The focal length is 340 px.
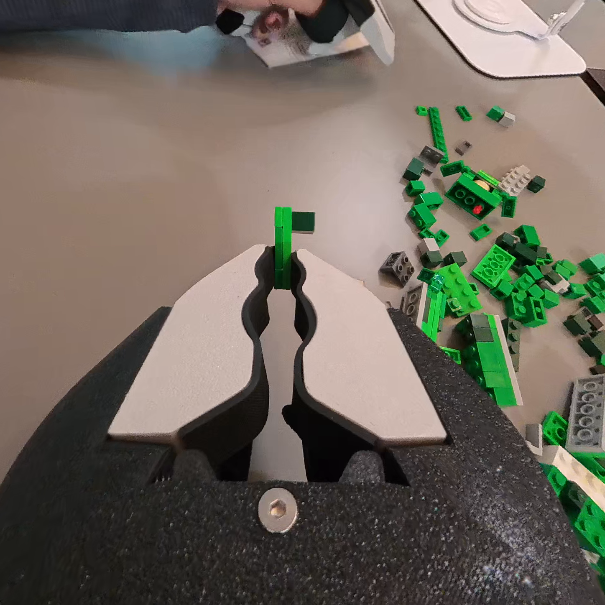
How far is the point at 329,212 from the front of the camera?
22.4 cm

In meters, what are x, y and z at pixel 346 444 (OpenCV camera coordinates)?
(0.008, 0.028, 0.069)

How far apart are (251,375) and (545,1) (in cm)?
66.6

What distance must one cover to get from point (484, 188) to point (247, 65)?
0.696ft

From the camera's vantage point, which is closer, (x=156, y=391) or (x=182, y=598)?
(x=182, y=598)

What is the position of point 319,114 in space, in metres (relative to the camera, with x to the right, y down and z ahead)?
(0.013, -0.152, 0.261)

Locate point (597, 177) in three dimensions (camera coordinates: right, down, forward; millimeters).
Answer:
(259, -112, 308)

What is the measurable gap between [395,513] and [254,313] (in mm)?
59

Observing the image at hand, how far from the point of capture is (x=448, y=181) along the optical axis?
0.263 metres

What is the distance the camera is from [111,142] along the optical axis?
0.206m

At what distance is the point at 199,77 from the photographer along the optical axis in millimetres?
247

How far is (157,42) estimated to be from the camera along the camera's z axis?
9.92 inches

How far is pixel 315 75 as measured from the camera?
0.280 metres

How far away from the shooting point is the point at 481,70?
33.7cm

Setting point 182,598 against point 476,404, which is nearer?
point 182,598

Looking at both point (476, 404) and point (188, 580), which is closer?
point (188, 580)

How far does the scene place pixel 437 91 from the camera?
12.19 inches

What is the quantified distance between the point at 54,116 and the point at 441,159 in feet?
0.908

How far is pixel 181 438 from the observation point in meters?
0.064

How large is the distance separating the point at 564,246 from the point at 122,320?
0.306 m

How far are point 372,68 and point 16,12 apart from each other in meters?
0.276
